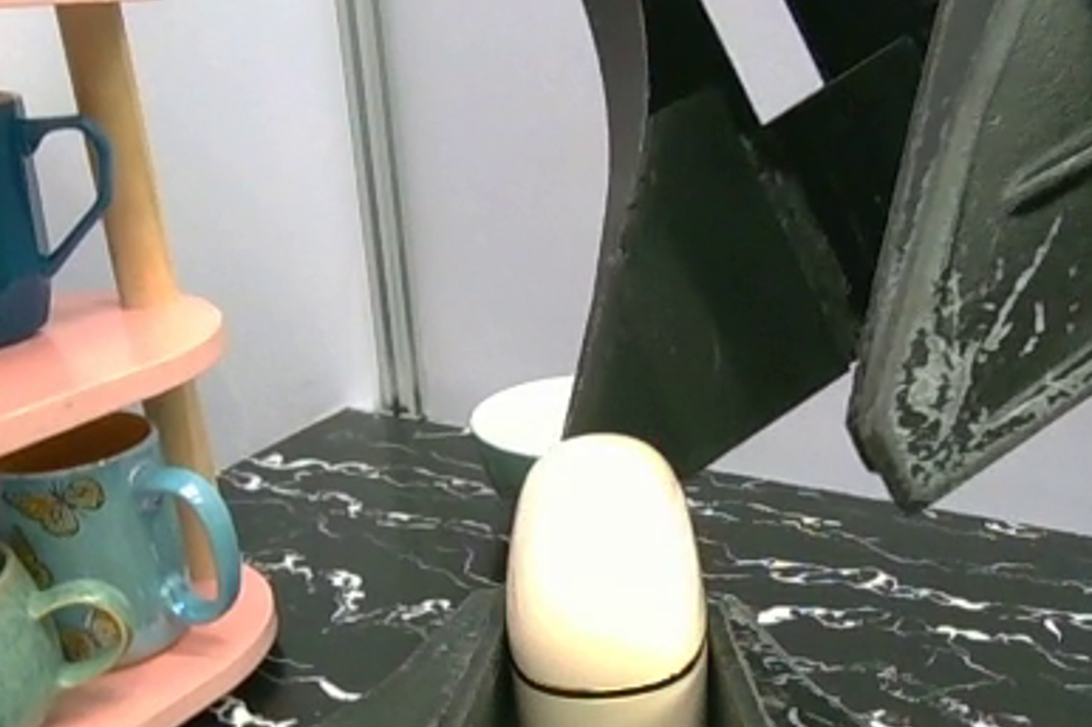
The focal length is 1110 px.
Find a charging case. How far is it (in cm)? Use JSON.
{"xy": [606, 586], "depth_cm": 11.8}
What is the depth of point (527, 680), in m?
0.120
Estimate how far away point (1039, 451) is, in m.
0.811
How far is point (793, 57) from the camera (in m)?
0.771
